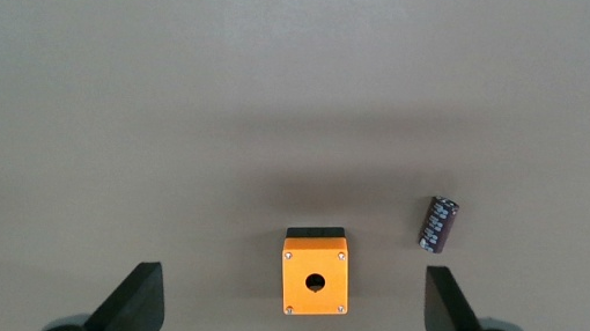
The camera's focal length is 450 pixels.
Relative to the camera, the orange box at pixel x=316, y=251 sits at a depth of 50.0 centimetres.
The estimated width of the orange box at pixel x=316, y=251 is 7.3 centimetres.
